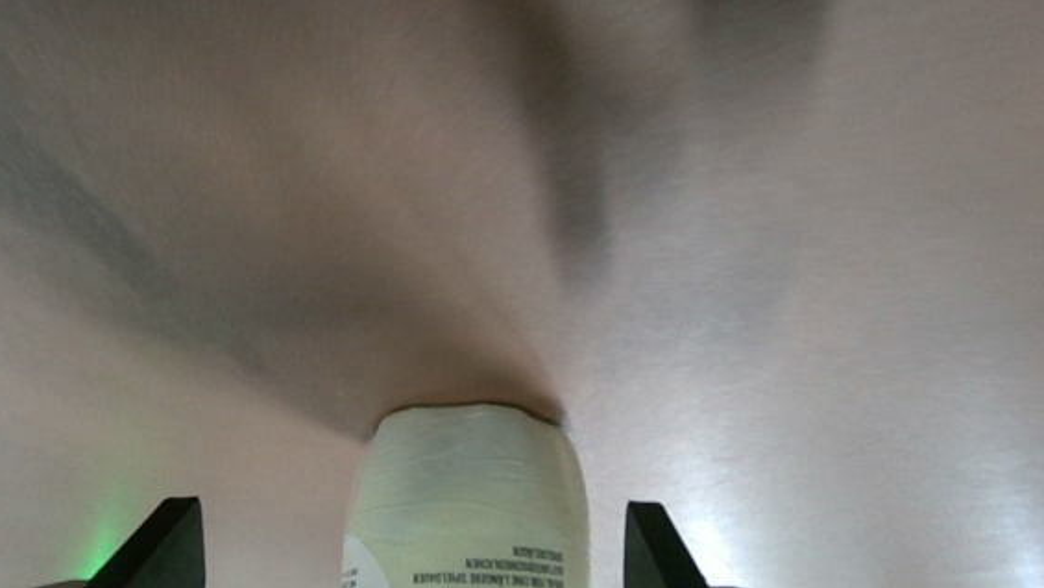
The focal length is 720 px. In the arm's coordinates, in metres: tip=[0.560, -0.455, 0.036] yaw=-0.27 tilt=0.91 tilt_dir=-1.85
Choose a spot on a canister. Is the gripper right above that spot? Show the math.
Canister: at (466, 561)
Where the gripper would land: (420, 358)
Error right in the image ≈ 0.012 m
Error up in the image ≈ -0.030 m
Image right, in the arm's axes = (cos(yaw), sin(yaw)) = (cos(-0.27), sin(-0.27)) = (0.964, -0.267)
Image up, in the arm's axes = (-sin(yaw), cos(yaw)) = (0.267, 0.964)
Move = error right × image right + error up × image up = 0.012 × (0.964, -0.267) + (-0.030) × (0.267, 0.964) = (0.004, -0.032) m
Target = tip + move = (0.560, -0.455) + (0.004, -0.032) = (0.564, -0.487) m
Distance to move = √(0.004² + (-0.032)²) = 0.032 m
Lined up (within 0.02 m)? 0.032 ≥ 0.02, so no
